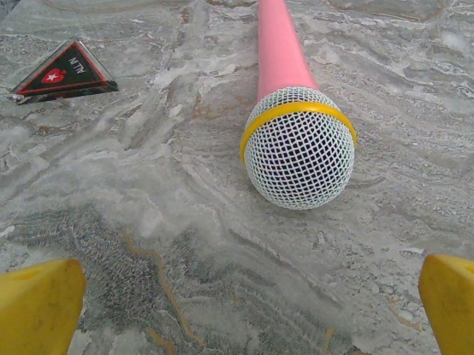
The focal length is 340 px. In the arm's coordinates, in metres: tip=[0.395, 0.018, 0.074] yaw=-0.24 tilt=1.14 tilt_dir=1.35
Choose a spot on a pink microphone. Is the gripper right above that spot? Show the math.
Pink microphone: at (296, 128)
Where the gripper would land: (253, 324)
Gap right in the picture ≈ 0.019 m
Gap up in the picture ≈ 0.060 m
Picture right, in the arm's axes = (cos(yaw), sin(yaw)) = (cos(-0.24), sin(-0.24)) = (0.971, -0.238)
Picture up, in the arm's axes = (-sin(yaw), cos(yaw)) = (0.238, 0.971)
Move = gap right · picture right + gap up · picture up = 0.019 · (0.971, -0.238) + 0.060 · (0.238, 0.971) = (0.033, 0.054) m
New position = tip + move = (0.395, 0.018) + (0.033, 0.054) = (0.428, 0.072) m
Distance to move = √(0.033² + 0.054²) = 0.063 m
Lined up (within 0.02 m)? 0.063 ≥ 0.02, so no
